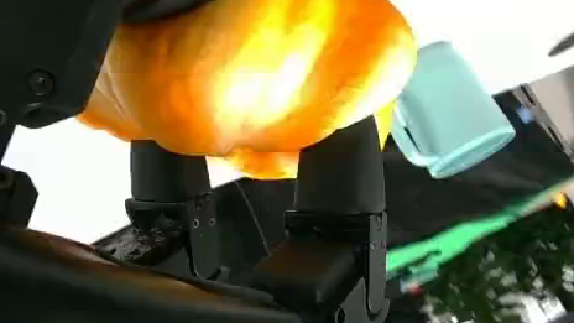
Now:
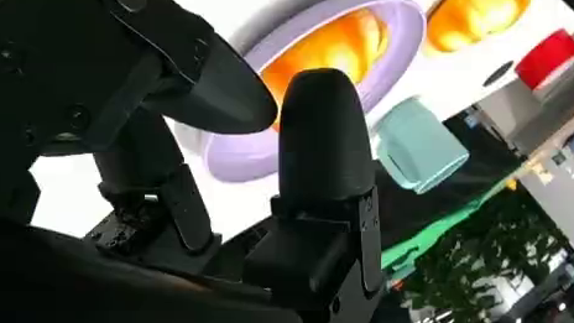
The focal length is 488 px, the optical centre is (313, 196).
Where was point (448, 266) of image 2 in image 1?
[475, 276]
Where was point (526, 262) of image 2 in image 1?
[561, 286]
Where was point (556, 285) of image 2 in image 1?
out of view
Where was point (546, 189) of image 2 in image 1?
out of view
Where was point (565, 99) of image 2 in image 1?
out of view
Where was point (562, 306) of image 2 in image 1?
out of view
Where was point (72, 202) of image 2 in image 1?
out of view
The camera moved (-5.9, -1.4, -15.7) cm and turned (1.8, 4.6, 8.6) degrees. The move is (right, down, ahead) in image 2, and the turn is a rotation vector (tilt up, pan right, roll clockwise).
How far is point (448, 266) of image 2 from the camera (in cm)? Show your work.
Match in image 1: (475, 276)
Lens distortion: small
Without the rotation = (475, 276) rotated by (-1.8, -4.6, -8.6) degrees = (444, 268)
Parallax in x = 444 − 448 = -4 px, too small to triangulate
Depth ≈ 419.6 cm
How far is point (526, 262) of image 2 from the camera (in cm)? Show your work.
Match in image 1: (561, 286)
Lens distortion: small
Without the rotation = (561, 286) rotated by (-1.8, -4.6, -8.6) degrees = (526, 264)
Parallax in y = 264 − 262 = 2 px, too small to triangulate
Depth ≈ 409.1 cm
